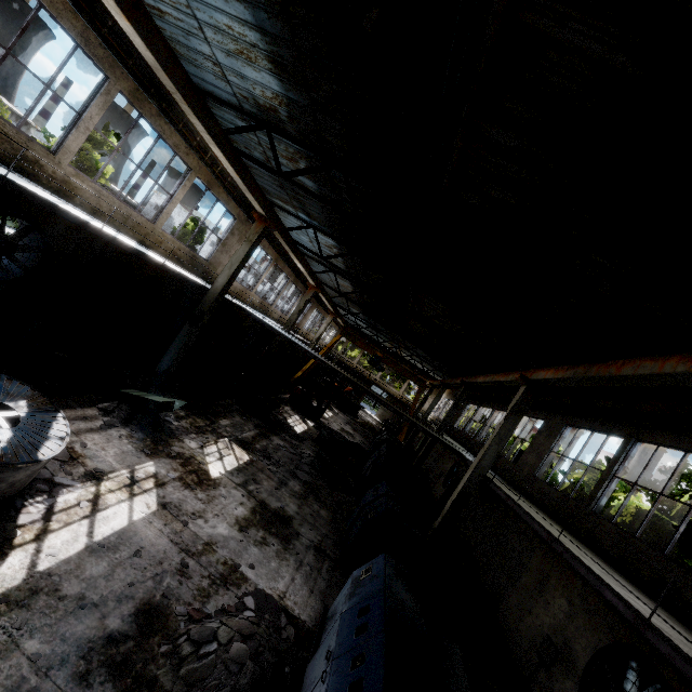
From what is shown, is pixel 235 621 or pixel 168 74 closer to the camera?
pixel 235 621

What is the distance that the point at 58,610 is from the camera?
14.6ft

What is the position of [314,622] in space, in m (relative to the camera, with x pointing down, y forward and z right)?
(5.53, 6.93, -0.64)

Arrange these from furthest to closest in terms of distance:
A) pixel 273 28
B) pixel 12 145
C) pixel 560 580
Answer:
pixel 560 580, pixel 12 145, pixel 273 28

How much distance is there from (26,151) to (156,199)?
6133 centimetres

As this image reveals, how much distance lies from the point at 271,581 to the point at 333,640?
7.63ft

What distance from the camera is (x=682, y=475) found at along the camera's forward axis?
581 inches

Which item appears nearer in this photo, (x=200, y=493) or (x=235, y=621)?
(x=235, y=621)

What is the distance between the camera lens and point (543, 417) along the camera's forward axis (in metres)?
16.9

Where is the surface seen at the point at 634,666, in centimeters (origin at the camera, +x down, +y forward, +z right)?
(650, 702, 585)

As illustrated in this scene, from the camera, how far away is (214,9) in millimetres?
7633

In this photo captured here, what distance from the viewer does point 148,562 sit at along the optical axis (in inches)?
232

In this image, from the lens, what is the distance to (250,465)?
11.6 meters

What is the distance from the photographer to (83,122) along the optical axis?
956 centimetres

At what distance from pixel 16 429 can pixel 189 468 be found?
4408 millimetres

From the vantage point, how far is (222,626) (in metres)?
5.26

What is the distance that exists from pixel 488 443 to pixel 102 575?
11464 mm

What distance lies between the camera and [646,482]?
1568 centimetres

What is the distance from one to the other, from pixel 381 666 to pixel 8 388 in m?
7.18

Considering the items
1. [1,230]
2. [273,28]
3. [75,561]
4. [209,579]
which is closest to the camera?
[75,561]

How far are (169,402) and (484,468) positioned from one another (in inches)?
421

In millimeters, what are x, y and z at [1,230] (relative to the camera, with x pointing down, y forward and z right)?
(-3099, 9312, -9269)

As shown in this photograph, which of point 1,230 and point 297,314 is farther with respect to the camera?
point 297,314
